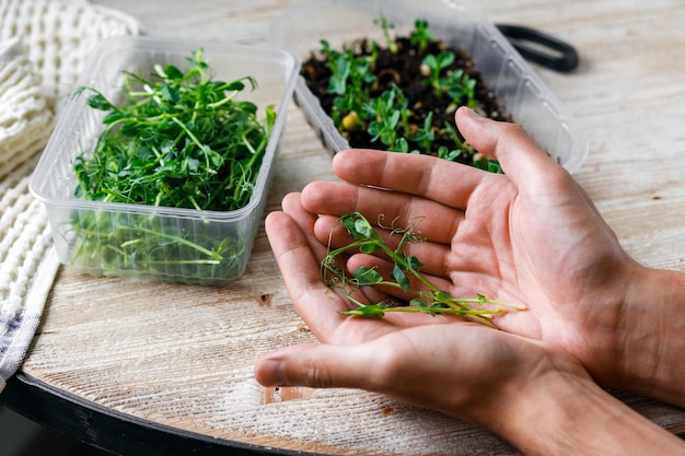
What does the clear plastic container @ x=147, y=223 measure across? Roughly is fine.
14 centimetres
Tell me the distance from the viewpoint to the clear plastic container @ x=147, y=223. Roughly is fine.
72 centimetres
